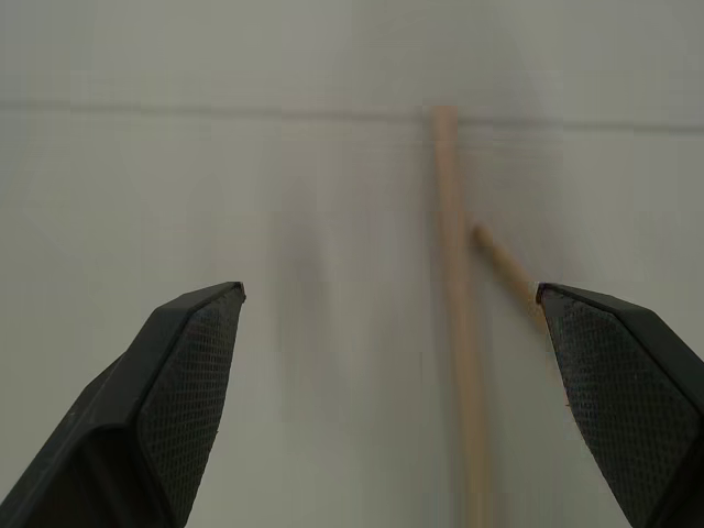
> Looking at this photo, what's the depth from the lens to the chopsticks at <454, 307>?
Somewhere near 16.1 cm.
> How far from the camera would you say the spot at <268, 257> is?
Roughly 16.8 cm from the viewpoint.
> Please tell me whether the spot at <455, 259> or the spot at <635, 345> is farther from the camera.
The spot at <455, 259> is further.
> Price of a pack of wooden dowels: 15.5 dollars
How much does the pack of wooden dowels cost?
The pack of wooden dowels costs 15.5 dollars.
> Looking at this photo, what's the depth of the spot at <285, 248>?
About 17.0 cm.
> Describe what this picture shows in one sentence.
Two dark, textured gripper fingers reach over a pale surface where two thin, light brown sticks lie, one of them partly hidden by the right finger.
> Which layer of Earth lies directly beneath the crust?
The mantle
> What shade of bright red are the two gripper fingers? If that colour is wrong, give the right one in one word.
Black
